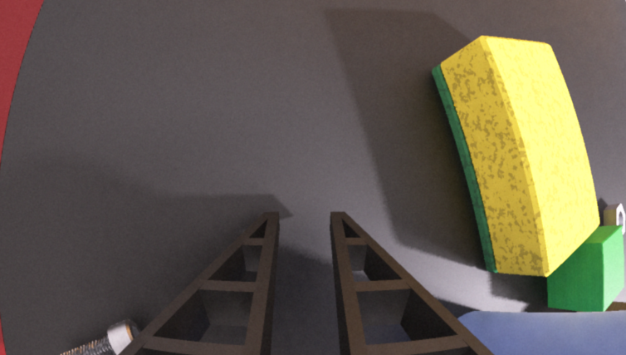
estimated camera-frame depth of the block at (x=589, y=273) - 12.8 cm
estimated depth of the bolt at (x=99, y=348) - 7.7 cm
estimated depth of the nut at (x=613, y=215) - 18.7 cm
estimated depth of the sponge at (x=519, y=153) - 11.1 cm
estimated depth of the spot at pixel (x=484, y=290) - 13.9 cm
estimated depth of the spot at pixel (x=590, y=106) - 21.4 cm
